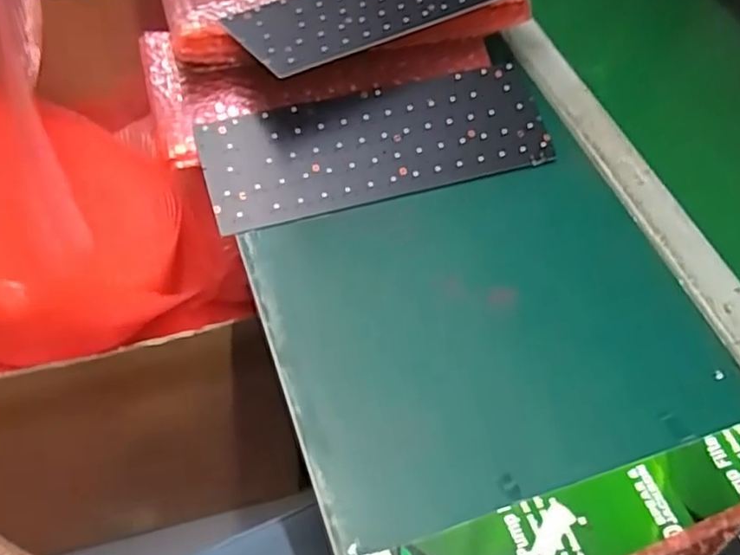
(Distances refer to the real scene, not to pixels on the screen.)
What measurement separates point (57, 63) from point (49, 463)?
2.078 ft

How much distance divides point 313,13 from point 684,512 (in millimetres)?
440

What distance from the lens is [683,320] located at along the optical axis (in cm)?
48.4

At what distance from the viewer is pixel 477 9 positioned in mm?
553

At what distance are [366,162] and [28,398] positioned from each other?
15.48 inches

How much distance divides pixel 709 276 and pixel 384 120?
27.4cm

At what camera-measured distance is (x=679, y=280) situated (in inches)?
19.66

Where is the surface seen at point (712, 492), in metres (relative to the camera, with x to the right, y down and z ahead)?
(0.207, 0.131, 0.405)

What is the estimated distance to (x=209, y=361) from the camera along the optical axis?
656mm

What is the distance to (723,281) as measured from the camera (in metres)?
0.50

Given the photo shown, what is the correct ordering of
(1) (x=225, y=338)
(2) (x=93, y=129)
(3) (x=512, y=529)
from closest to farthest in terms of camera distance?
(3) (x=512, y=529) < (1) (x=225, y=338) < (2) (x=93, y=129)

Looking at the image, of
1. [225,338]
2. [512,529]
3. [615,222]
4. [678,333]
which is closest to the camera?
[512,529]

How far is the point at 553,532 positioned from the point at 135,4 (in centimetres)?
90.8

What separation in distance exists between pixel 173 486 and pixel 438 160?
546 millimetres

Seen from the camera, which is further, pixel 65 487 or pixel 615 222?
pixel 65 487

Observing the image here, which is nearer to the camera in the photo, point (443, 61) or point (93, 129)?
point (443, 61)

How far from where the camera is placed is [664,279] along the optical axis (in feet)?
1.64

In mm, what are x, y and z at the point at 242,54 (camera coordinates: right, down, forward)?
(-101, -175, 522)

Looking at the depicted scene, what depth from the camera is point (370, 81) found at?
0.56 meters

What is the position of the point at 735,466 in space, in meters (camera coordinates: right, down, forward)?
(0.228, 0.118, 0.418)

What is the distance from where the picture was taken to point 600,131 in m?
0.59

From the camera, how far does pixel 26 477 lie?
729mm
